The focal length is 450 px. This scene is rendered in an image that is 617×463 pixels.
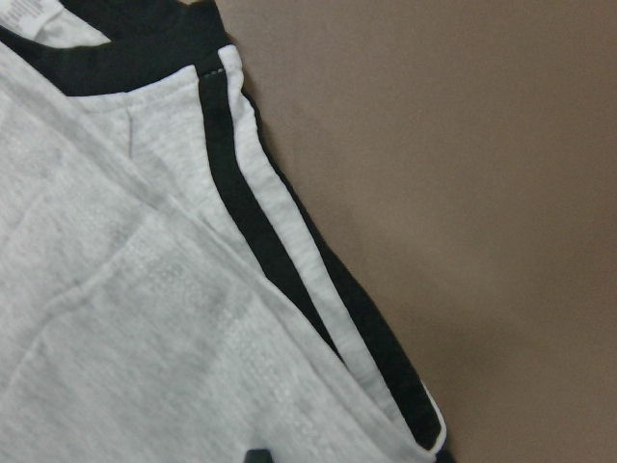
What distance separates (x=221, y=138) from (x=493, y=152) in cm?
10.0

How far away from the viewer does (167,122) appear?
174mm

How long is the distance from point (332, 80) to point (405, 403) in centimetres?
12.1

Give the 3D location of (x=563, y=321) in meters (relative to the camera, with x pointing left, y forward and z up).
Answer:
(-0.087, 0.152, -0.031)

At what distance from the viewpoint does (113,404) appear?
162 mm

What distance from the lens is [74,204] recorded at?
170 mm

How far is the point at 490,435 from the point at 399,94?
0.125 metres

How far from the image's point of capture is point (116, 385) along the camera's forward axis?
163 mm

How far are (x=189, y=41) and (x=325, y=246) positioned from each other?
0.320 ft

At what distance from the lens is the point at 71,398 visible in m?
0.164

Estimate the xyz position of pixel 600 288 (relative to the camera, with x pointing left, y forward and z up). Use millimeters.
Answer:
(-99, 152, -20)

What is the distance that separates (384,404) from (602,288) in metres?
0.084

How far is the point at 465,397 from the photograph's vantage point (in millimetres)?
154

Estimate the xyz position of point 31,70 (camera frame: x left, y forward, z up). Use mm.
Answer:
(113, 181, 65)

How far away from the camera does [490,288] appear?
0.156 m

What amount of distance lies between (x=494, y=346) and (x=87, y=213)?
156 mm

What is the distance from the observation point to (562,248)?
15.5 cm

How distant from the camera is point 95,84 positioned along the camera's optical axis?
0.180 m
